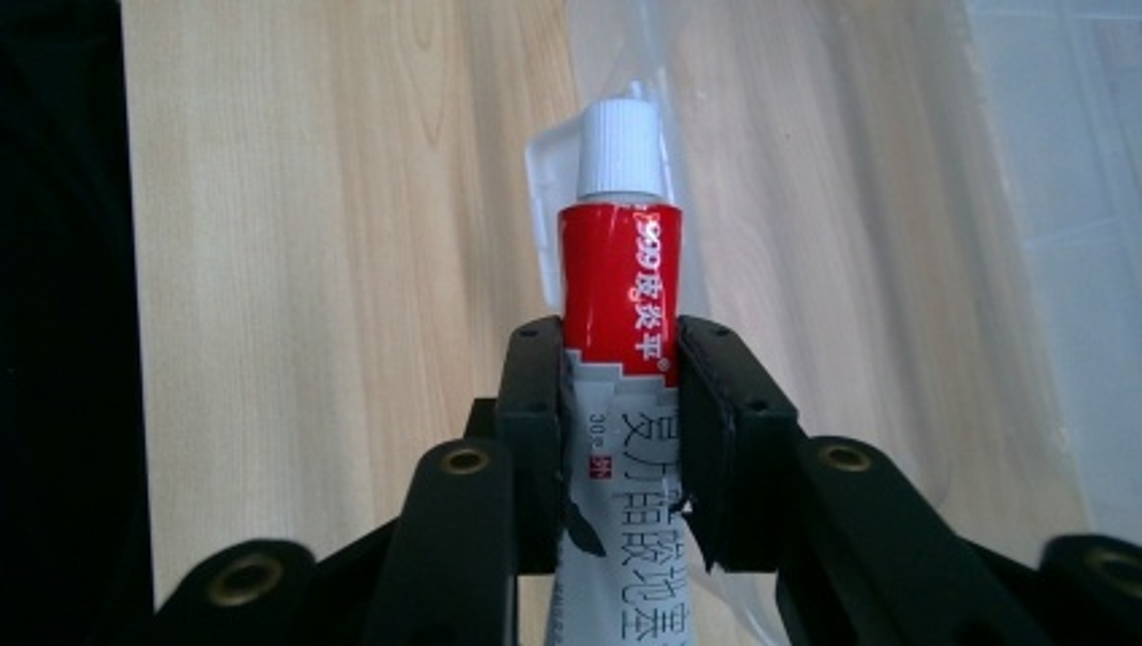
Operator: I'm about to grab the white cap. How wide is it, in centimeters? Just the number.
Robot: 1.2
